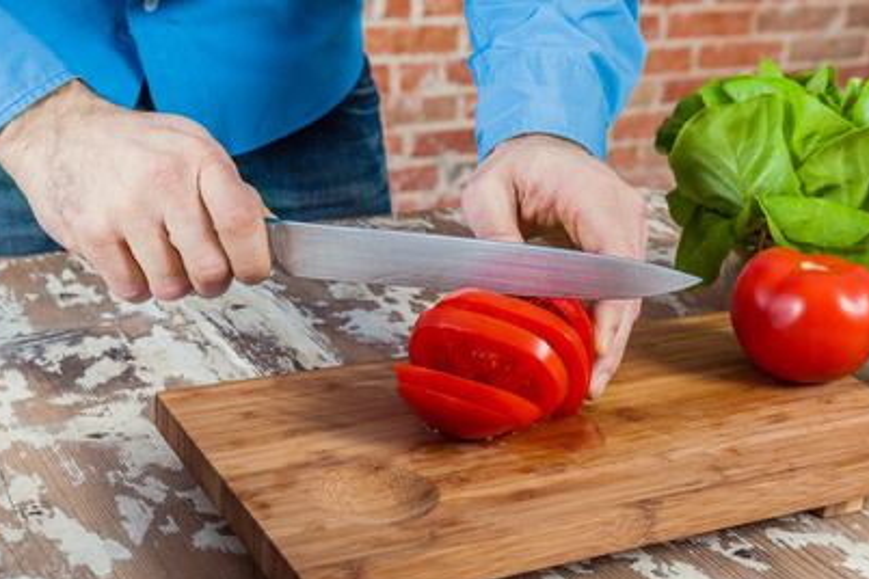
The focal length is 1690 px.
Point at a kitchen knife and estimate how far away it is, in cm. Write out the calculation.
Location: (461, 262)
Edges: (271, 240), (699, 279)
Span in the image = √((699 − 271)² + (279 − 240)²) = 430 px
Actual span ≈ 20.4 cm
Distance = focal length × actual span ÷ span in the image = 1690 × 20.4 ÷ 430 = 80.2 cm
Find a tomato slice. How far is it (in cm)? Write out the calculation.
Location: (489, 355)
Edges: (416, 327), (567, 383)
Span in the image = √((567 − 416)² + (383 − 327)²) = 161 px
Actual span ≈ 7.3 cm
Distance = focal length × actual span ÷ span in the image = 1690 × 7.3 ÷ 161 = 76.6 cm
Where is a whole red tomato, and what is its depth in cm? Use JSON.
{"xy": [807, 314], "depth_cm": 83.8}
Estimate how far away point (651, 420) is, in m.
0.803
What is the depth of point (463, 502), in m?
0.723
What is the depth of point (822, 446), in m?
0.784
